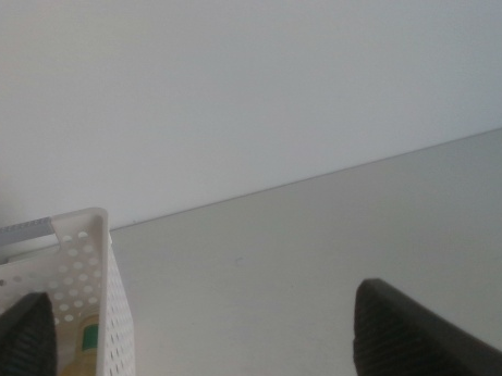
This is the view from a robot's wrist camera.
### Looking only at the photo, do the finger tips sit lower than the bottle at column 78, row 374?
no

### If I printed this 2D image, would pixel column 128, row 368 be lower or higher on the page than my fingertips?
lower

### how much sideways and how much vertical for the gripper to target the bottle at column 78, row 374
103 millimetres left, then 226 millimetres down

